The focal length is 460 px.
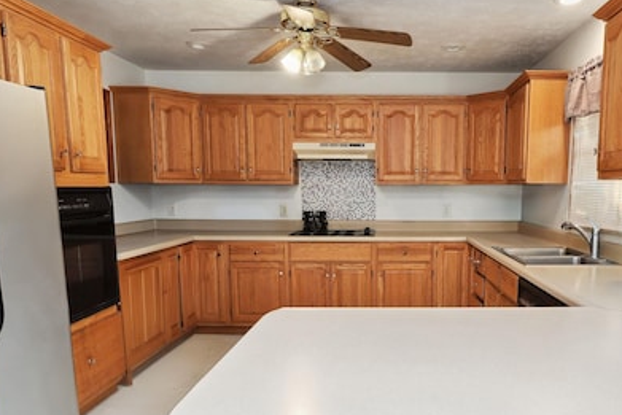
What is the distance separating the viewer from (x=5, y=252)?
75.3 inches

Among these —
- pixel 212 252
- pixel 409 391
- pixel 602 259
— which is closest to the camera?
pixel 409 391

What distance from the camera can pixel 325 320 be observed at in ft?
4.25

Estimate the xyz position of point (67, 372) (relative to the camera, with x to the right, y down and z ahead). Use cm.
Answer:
(-106, 75, 220)

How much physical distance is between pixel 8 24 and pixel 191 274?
218cm

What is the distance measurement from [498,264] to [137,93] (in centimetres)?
313

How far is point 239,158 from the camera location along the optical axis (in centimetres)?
430

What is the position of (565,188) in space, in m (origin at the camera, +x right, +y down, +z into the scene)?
(1.81, -0.14, 3.02)

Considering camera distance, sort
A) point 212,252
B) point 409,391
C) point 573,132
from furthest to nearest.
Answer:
point 212,252 > point 573,132 > point 409,391

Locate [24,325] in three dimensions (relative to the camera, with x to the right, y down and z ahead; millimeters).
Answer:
(-1101, 475, 1988)

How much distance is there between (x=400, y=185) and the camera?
4.28 meters

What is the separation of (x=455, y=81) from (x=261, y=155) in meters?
1.91

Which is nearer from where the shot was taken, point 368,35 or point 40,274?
point 40,274

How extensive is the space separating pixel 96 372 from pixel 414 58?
316 centimetres

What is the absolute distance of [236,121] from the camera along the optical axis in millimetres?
4294

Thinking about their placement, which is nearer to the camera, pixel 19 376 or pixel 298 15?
pixel 19 376

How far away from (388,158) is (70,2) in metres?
2.41

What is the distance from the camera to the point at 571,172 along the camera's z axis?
2.89 m

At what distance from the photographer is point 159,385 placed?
122 inches

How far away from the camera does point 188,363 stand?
11.4 feet

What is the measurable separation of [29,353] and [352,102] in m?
2.99

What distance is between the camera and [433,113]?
4.00 m

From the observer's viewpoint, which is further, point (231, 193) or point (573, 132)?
point (231, 193)
